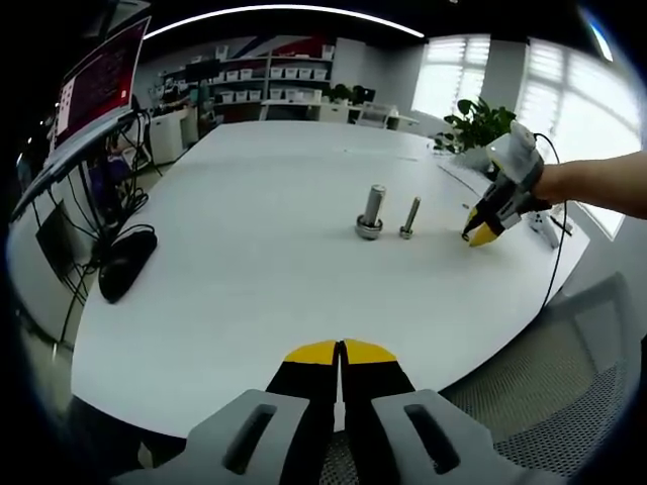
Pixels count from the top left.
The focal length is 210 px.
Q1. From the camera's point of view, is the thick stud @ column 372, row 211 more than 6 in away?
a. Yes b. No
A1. a.

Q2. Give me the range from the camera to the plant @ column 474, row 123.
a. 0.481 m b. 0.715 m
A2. b.

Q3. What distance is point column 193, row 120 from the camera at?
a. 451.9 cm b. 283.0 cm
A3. b.

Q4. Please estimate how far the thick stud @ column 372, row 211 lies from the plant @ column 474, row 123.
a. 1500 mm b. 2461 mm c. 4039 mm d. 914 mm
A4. d.

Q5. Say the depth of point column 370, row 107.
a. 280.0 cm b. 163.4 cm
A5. a.

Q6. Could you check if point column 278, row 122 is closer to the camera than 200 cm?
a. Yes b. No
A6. a.

